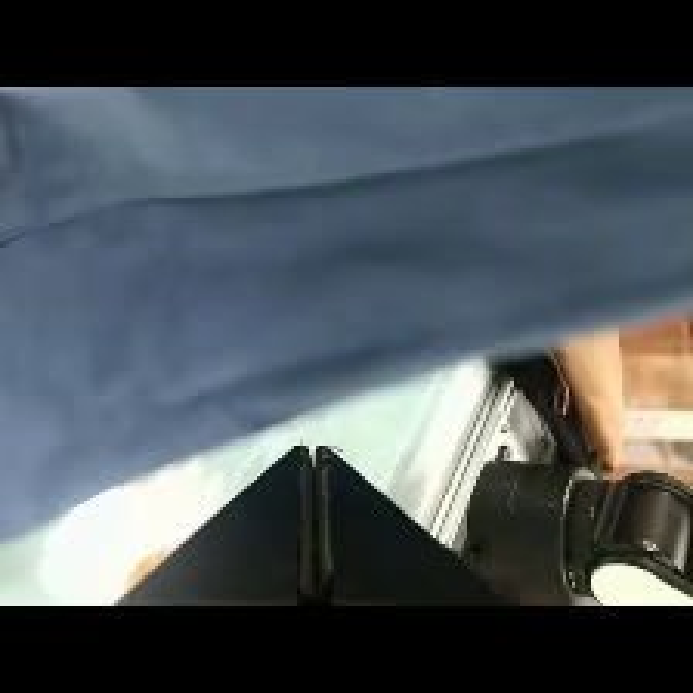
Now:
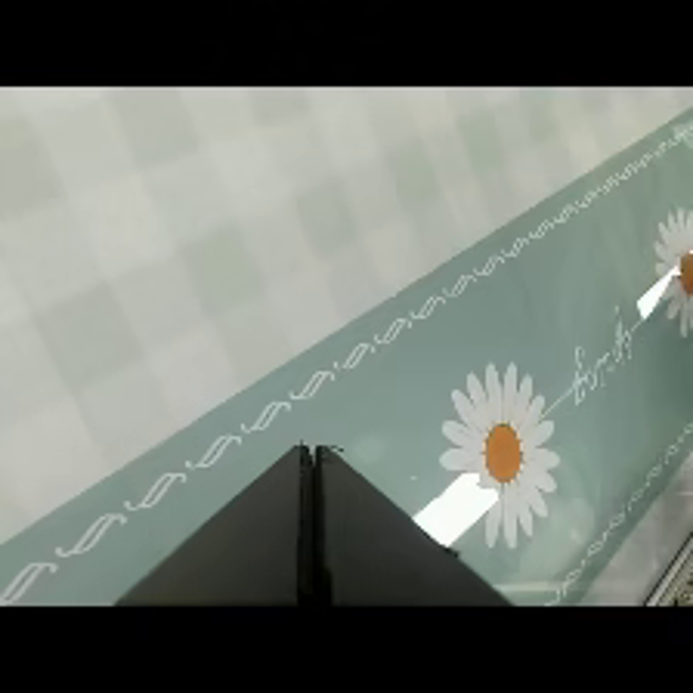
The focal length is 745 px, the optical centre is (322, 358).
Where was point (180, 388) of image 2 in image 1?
out of view
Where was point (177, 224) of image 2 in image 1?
out of view
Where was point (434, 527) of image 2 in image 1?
out of view
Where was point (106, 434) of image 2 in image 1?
out of view
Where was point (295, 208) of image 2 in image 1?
out of view
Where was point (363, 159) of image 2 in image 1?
out of view
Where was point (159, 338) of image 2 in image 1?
out of view
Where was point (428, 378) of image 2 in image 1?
out of view
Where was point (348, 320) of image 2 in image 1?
out of view
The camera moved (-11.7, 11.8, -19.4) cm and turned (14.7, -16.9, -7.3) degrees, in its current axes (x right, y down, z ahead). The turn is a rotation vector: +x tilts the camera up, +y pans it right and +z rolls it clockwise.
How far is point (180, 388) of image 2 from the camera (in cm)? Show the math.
In image 1: out of view, so can't triangulate
Depth ~ 35.1 cm
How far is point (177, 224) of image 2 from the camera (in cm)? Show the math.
In image 1: out of view, so can't triangulate
Depth ~ 35.5 cm
